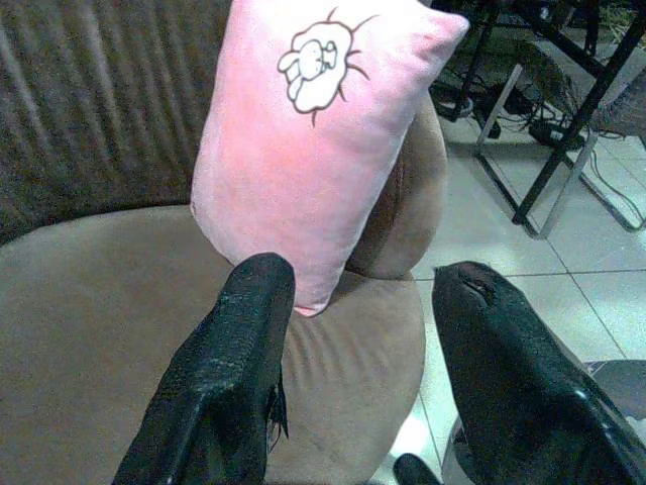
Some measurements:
I'd like the distance from the camera to the spot at [126, 273].
(a) 57.2 cm
(b) 202.6 cm
(c) 107.6 cm
a
Between the spot at [64, 441] and the spot at [351, 27], what's the distance?
(a) 11.8 cm
(b) 24.3 cm
(c) 5.7 cm
(d) 50.0 cm
d
Where along the depth axis is the spot at [519, 296], counting from the camera?
(a) 7.7 cm
(b) 14.2 cm
a
Does the spot at [342, 334] or the spot at [273, 221] sit farther from the camera?
(a) the spot at [342, 334]
(b) the spot at [273, 221]
a
